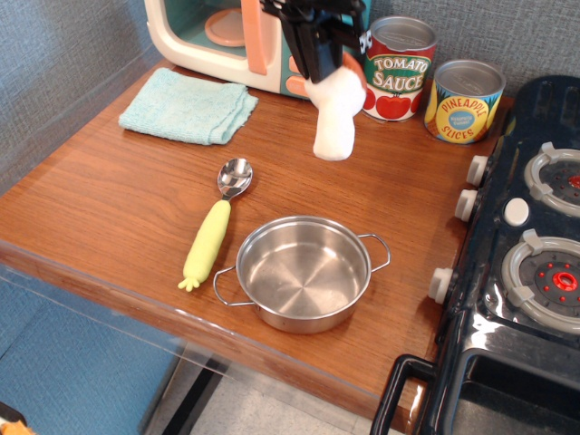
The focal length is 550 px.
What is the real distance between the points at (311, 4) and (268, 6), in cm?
6.4
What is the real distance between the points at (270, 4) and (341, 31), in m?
0.075
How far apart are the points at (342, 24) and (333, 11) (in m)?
0.023
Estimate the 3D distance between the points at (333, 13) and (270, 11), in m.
0.081
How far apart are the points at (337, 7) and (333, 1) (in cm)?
0.9
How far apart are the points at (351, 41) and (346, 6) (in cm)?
2.2
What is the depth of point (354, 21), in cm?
34.3
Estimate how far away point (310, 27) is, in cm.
38.3
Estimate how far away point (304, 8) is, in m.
0.360
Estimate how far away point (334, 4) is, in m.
0.350
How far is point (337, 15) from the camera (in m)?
0.345
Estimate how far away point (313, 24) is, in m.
0.378
